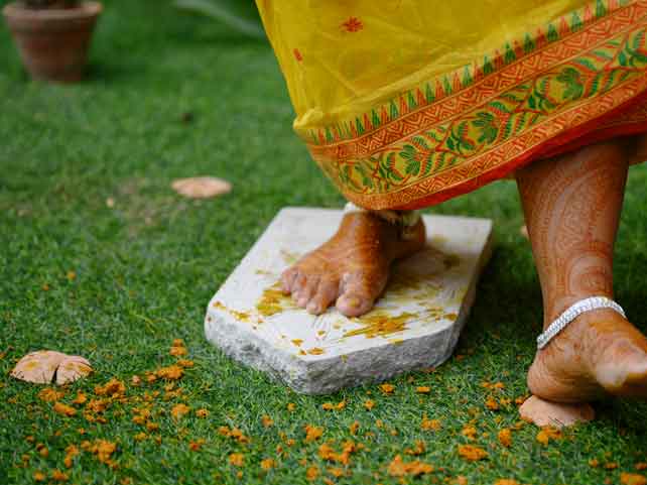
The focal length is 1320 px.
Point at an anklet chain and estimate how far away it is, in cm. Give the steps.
Pixel: (574, 315)
Edges: (537, 338), (611, 299)
Apparent span = √((611 - 537)² + (338 - 299)²) = 84 px
Real span ≈ 8.8 cm
Distance = focal length × real span / apparent span = 1320 × 8.8 / 84 = 138.3 cm
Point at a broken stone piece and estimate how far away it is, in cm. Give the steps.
Pixel: (334, 335)
Edges: (205, 331), (475, 284)
Apparent span = √((475 - 205)² + (331 - 284)²) = 274 px
Real span ≈ 33.0 cm
Distance = focal length × real span / apparent span = 1320 × 33.0 / 274 = 159.0 cm
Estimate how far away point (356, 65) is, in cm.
145.1
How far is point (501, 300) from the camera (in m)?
1.73
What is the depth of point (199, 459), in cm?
138.5
